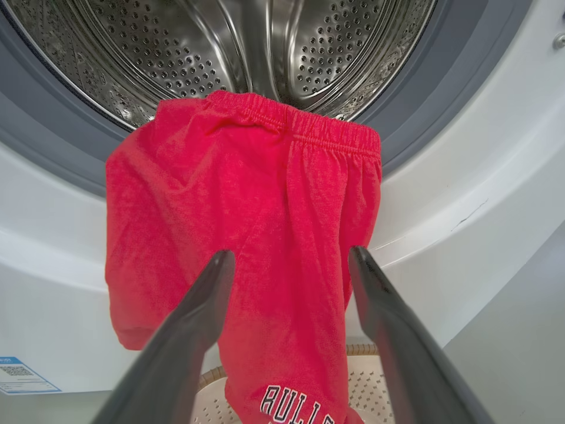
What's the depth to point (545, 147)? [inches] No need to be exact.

7 inches

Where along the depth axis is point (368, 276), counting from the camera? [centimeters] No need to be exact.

9 centimeters

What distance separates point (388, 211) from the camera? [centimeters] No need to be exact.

23 centimeters

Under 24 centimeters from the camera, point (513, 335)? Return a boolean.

false

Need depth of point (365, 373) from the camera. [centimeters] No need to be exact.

32 centimeters

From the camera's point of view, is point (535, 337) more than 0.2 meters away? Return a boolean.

true

